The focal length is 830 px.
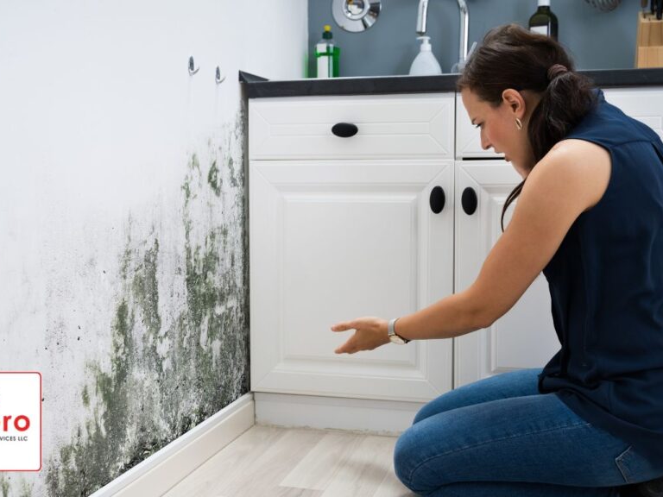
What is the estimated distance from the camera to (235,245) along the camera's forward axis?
2122 mm

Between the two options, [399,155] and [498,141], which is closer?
[498,141]

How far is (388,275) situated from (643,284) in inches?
34.0

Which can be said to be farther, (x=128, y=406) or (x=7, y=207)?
(x=128, y=406)

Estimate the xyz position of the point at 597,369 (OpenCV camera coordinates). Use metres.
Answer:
(0.42, 0.19, 1.34)

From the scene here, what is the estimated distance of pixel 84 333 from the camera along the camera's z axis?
1.46 meters

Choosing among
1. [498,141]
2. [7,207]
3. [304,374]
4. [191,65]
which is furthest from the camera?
[304,374]

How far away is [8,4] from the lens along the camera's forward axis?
122cm

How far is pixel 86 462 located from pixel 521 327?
107cm

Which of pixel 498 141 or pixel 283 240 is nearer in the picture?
pixel 498 141

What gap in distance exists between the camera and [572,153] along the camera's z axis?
1264 millimetres

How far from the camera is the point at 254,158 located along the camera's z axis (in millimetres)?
2159

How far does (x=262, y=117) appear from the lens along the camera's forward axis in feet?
7.05

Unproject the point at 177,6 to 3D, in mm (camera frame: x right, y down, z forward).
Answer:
(-330, -518, 1770)

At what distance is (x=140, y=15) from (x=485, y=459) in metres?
1.05

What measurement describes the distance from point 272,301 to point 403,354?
14.4 inches

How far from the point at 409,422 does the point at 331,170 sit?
2.21ft

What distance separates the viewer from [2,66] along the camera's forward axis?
3.97ft

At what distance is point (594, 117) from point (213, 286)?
3.28 ft

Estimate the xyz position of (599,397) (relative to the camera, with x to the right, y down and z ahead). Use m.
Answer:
(0.43, 0.24, 1.34)

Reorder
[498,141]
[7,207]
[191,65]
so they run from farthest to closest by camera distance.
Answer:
[191,65] → [498,141] → [7,207]

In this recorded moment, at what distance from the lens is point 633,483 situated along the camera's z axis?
1.41 metres

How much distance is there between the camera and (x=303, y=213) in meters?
2.13
